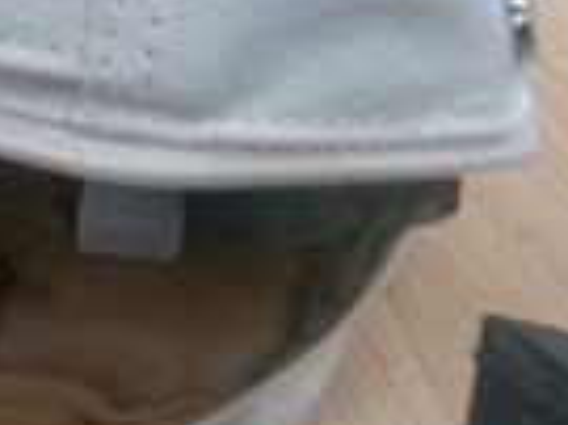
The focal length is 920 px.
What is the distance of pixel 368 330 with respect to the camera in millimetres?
168

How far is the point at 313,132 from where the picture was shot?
10.8 cm

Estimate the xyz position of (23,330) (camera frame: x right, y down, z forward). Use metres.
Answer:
(-0.044, 0.020, 0.150)

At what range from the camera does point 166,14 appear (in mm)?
103

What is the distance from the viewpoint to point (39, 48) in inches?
4.08

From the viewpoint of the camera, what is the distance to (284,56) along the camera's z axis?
10.5 cm

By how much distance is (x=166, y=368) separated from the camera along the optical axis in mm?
151

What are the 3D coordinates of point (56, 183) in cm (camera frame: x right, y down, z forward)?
(-4.2, -0.6, 16.7)

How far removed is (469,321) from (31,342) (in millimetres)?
77

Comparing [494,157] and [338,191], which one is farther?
[338,191]

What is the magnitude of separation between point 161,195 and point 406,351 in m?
0.051

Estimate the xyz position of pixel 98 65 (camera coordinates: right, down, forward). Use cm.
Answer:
(-2.1, -1.7, 10.4)

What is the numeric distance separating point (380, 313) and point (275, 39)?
0.256 ft

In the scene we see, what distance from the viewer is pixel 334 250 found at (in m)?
0.163

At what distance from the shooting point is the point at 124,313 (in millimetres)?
155

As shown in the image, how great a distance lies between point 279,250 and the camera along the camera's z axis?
0.543ft

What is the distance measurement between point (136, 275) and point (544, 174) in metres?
0.084
